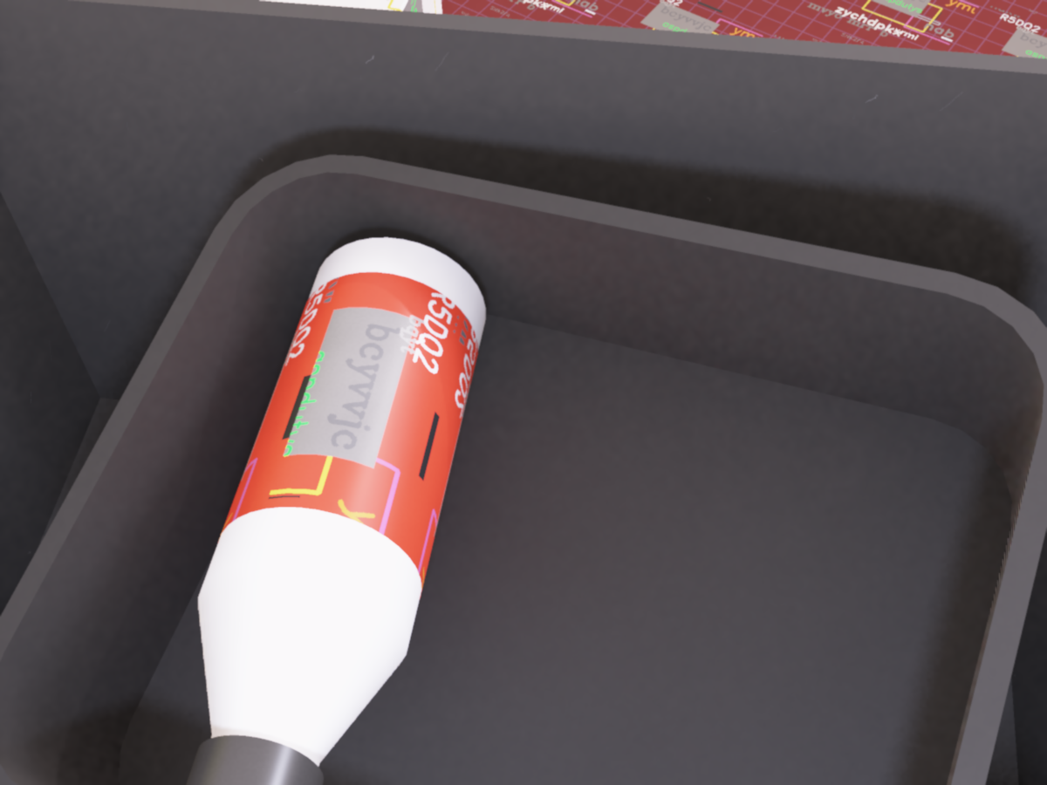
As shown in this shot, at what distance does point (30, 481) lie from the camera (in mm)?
532

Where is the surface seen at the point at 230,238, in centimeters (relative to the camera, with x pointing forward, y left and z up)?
(38.5, 8.5, 4.5)

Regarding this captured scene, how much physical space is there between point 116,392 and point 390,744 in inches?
10.62

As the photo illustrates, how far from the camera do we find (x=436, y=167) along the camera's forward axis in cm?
44.1

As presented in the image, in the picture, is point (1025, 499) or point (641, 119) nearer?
point (1025, 499)

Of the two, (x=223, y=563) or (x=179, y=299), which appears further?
(x=179, y=299)

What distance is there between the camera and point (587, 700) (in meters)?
0.369

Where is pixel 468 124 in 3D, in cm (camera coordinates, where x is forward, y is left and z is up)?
(42.3, 1.8, 8.5)

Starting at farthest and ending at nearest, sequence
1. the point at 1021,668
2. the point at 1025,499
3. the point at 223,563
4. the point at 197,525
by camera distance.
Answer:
1. the point at 1021,668
2. the point at 197,525
3. the point at 223,563
4. the point at 1025,499

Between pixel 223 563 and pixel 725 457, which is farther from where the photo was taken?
pixel 725 457

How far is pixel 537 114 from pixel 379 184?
61 millimetres

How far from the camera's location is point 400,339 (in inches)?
14.49

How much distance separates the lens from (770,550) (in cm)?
37.8

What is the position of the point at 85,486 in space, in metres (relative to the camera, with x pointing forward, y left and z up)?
(0.354, 0.117, -0.025)

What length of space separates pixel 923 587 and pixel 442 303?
156 mm

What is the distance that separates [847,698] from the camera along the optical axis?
0.355 metres

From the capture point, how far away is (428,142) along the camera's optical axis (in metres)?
0.432

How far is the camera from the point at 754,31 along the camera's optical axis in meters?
2.136

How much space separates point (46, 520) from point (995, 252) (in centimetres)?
38.2

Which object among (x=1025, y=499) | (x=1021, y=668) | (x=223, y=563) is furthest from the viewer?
(x=1021, y=668)

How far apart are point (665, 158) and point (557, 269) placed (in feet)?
0.199

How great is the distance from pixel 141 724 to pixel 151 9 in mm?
215

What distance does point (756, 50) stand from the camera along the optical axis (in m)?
0.384
